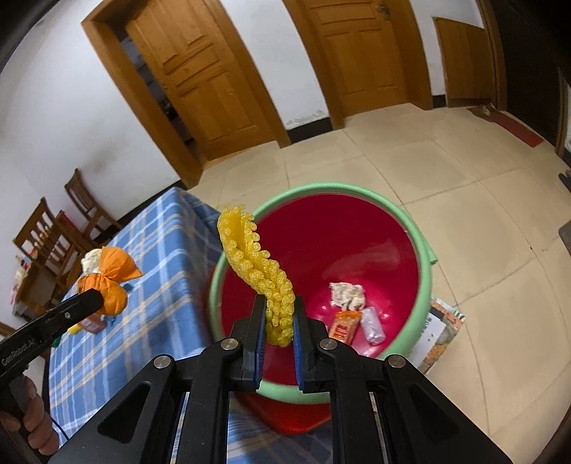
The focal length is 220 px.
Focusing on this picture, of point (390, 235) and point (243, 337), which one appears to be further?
point (390, 235)

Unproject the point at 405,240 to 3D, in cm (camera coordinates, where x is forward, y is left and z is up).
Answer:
(19.9, -12.7, 0.4)

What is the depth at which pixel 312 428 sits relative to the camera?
17.1cm

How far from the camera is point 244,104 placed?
153.1 centimetres

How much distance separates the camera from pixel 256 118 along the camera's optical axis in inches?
63.82

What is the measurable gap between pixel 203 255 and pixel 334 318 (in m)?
0.27

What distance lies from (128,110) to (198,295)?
183.2 cm

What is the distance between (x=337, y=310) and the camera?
0.41 m

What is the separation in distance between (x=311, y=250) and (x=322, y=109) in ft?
4.88

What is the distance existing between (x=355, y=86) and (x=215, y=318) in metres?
1.96

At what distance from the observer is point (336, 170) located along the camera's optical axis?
1186mm

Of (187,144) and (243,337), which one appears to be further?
(187,144)

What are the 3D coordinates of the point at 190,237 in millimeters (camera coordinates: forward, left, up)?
(334, 145, 11)

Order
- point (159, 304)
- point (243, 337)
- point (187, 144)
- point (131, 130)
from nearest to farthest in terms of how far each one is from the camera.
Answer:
point (243, 337), point (159, 304), point (131, 130), point (187, 144)

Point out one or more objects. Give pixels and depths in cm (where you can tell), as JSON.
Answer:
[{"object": "small silvery wrapper", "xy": [373, 325], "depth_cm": 34.2}, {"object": "orange packet", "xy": [343, 325], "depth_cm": 37.0}, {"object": "yellow foam net", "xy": [257, 268]}, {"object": "crumpled pale wad", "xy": [348, 294], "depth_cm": 39.2}]

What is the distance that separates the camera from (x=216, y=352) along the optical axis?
0.07m

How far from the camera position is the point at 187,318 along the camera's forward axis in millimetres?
189

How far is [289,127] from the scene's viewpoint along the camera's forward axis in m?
1.51
